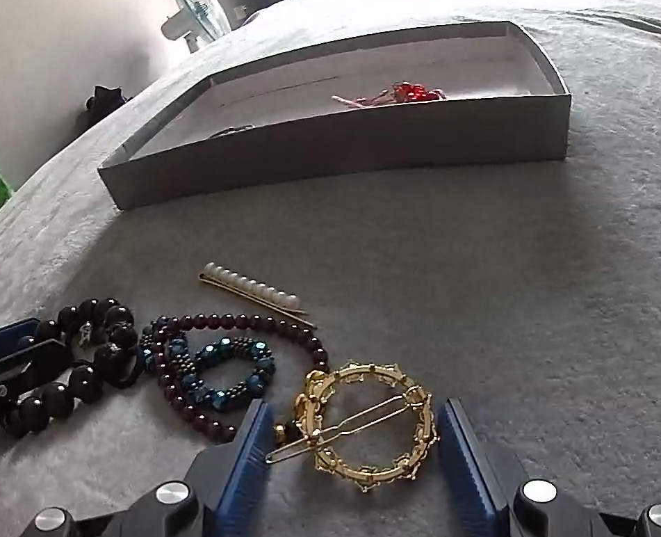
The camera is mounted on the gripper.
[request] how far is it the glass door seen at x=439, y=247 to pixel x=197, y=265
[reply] not in view
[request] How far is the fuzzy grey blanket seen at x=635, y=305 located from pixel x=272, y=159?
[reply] 18.9 centimetres
